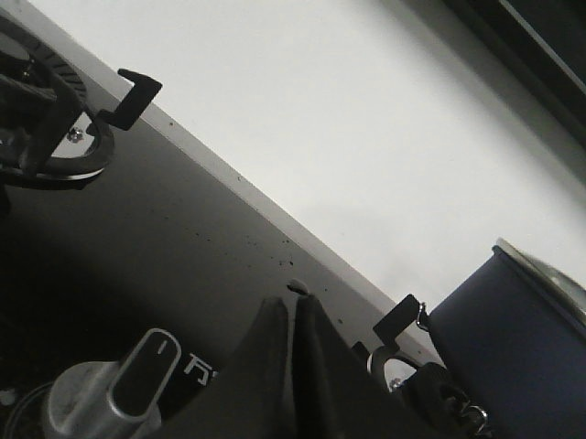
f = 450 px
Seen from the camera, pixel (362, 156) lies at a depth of 57 centimeters.
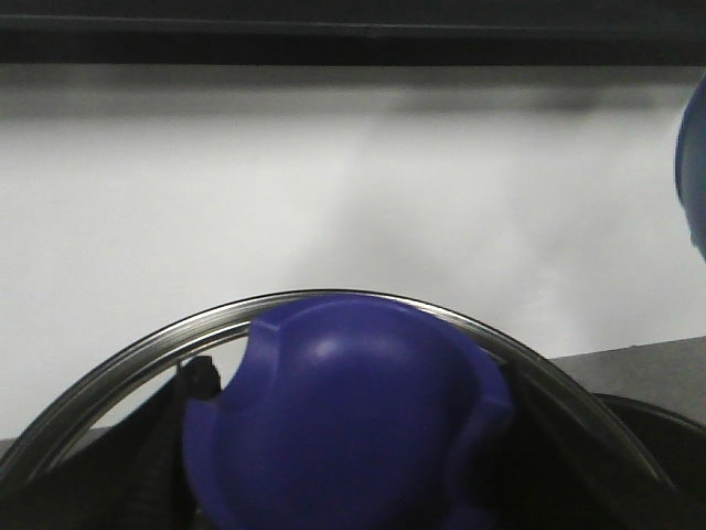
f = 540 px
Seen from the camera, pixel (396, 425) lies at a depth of 11 centimeters.
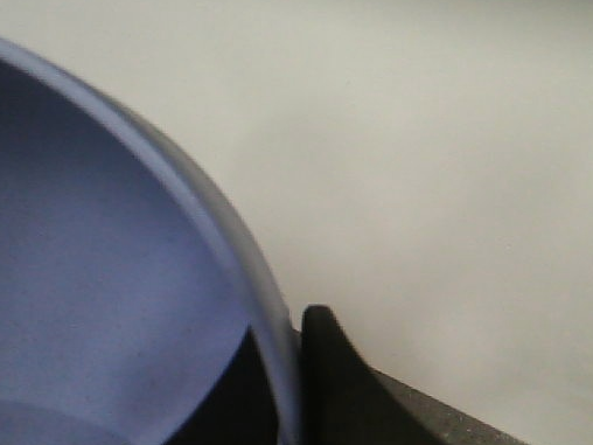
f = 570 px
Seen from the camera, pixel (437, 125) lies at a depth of 29 centimeters.
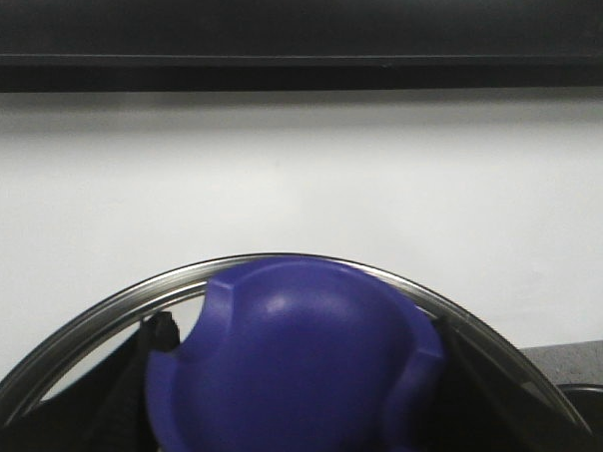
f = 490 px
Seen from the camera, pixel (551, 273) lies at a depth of 51 centimeters.
